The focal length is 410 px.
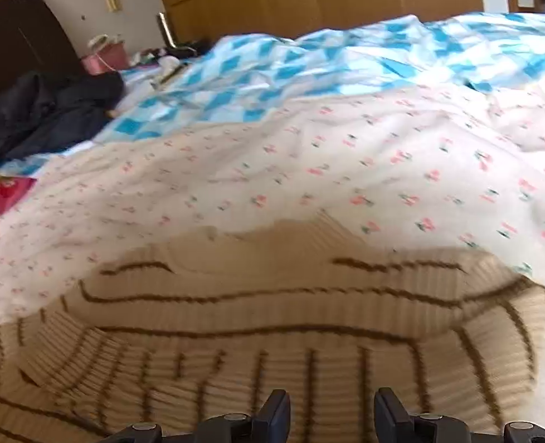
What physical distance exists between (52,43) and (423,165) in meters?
1.455

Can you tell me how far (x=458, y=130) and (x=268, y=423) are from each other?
1.029 ft

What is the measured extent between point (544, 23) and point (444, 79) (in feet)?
1.877

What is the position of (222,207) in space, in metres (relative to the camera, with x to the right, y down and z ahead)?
(-0.048, -0.015, 0.399)

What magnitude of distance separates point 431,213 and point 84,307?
0.291 meters

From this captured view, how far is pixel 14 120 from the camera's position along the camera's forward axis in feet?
2.589

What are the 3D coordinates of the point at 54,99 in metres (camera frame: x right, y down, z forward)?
(-0.529, -0.314, 0.883)

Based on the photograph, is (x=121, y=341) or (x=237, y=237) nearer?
(x=121, y=341)

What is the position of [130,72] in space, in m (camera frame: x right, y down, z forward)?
(-0.501, -0.530, 1.331)

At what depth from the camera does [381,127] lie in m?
0.391

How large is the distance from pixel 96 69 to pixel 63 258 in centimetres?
126.5

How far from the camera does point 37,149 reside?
0.796m

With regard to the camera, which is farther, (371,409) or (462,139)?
(462,139)

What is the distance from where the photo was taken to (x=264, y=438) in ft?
0.280

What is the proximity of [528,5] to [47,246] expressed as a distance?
12.884ft

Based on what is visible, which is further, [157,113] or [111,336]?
[157,113]

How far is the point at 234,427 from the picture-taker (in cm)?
8.6

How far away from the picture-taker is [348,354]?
20.7 centimetres

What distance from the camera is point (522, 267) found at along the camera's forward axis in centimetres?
23.1

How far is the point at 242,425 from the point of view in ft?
0.287

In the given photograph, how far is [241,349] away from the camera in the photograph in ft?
0.775

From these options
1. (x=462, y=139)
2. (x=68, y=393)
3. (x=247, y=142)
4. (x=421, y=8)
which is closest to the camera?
(x=68, y=393)

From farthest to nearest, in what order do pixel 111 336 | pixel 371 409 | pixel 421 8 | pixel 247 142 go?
pixel 421 8 > pixel 247 142 > pixel 111 336 > pixel 371 409
